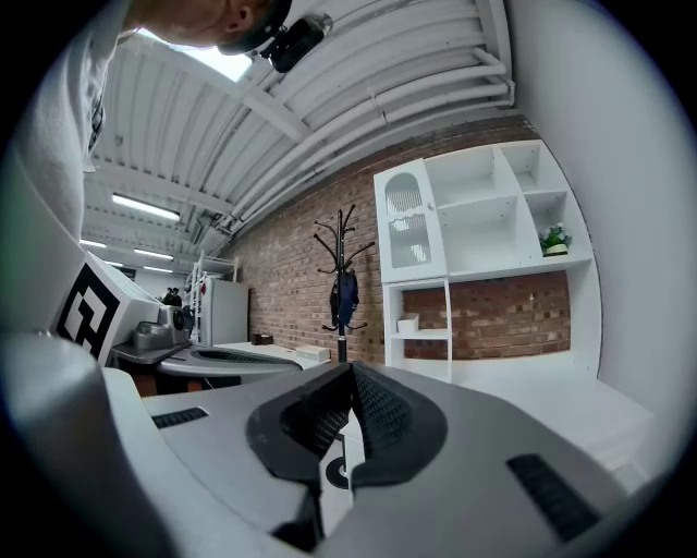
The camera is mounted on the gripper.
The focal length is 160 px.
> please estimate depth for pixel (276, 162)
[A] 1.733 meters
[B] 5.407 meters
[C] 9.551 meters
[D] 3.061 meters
A
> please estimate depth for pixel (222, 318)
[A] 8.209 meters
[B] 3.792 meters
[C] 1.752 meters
C
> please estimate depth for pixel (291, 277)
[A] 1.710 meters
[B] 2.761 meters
A
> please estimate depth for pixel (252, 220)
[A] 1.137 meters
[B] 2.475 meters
B
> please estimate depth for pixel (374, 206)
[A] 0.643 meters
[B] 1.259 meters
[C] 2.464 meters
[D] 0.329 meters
B
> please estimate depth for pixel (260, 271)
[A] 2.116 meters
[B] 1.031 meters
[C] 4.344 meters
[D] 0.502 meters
A
